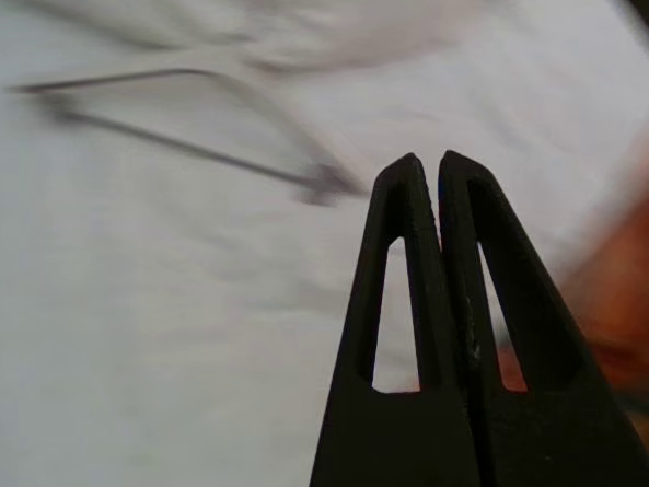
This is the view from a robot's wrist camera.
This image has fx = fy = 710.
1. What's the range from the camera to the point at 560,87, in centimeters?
97.4 cm
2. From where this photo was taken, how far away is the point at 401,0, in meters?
0.915 m
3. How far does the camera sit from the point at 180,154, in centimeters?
86.7 cm
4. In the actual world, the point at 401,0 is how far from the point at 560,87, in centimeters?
26.0 cm
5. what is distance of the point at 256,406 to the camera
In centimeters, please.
69.8 cm
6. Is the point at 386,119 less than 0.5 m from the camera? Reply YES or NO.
NO
